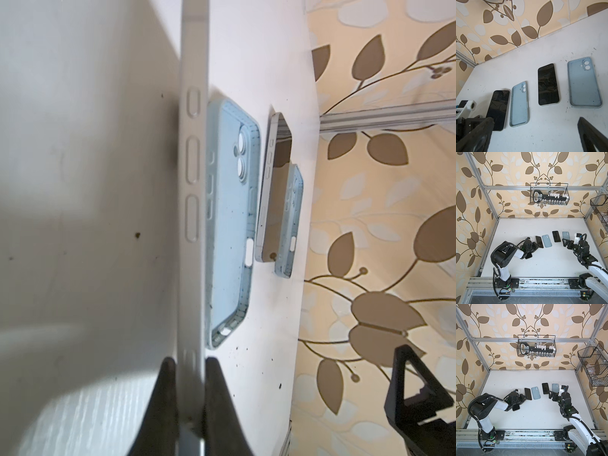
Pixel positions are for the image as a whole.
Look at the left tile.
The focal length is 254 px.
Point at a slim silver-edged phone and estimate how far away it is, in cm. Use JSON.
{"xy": [194, 158], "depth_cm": 7.0}
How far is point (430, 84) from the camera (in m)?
0.53
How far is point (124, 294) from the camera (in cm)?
10.5
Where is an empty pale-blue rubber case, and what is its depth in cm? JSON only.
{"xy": [229, 237], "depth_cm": 18.8}
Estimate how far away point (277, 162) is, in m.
0.27
